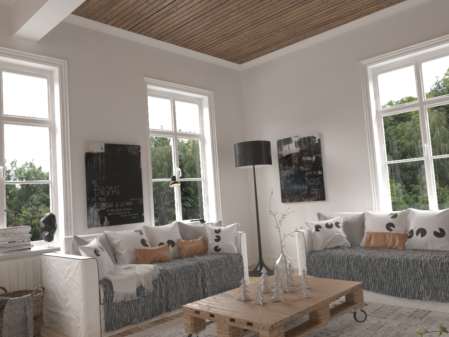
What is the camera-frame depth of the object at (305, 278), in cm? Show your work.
Opposite edges: (303, 269), (302, 287)
Real span parallel to the image plane ≈ 14.4 cm
Span in the image = √((303 − 302)² + (287 − 269)²) = 18 px
Focal length ≈ 390 px
Distance = focal length × real span / span in the image = 390 × 14.4 / 18 = 312.0 cm
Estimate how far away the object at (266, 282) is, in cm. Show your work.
Opposite edges: (263, 266), (272, 292)
Real span parallel to the image plane ≈ 20.7 cm
Span in the image = √((272 − 263)² + (292 − 266)²) = 28 px
Distance = focal length × real span / span in the image = 390 × 20.7 / 28 = 288.3 cm
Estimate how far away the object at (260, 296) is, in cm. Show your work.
Opposite edges: (258, 285), (255, 304)
Real span parallel to the image plane ≈ 13.3 cm
Span in the image = √((258 − 255)² + (304 − 285)²) = 19 px
Distance = focal length × real span / span in the image = 390 × 13.3 / 19 = 273.0 cm
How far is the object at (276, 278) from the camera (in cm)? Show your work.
Opposite edges: (274, 268), (274, 288)
Real span parallel to the image plane ≈ 15.6 cm
Span in the image = 288 − 268 = 20 px
Distance = focal length × real span / span in the image = 390 × 15.6 / 20 = 304.2 cm
